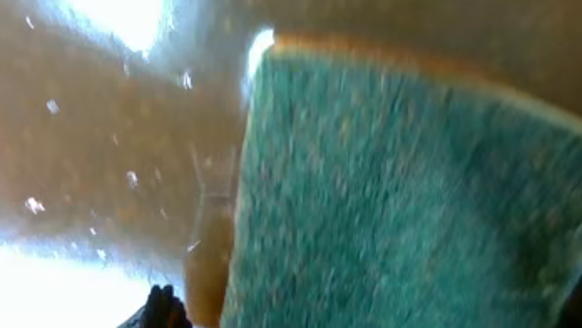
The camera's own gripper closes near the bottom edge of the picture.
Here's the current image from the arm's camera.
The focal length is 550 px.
- fingertip move to the green rectangular sponge near (403, 248): right 0.008 meters, up 0.021 meters and back 0.005 meters
